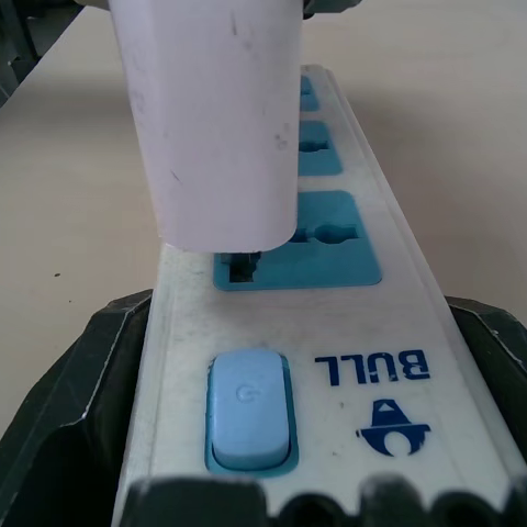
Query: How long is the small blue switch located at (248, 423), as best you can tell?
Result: 18mm
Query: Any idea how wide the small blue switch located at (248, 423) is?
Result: 11mm
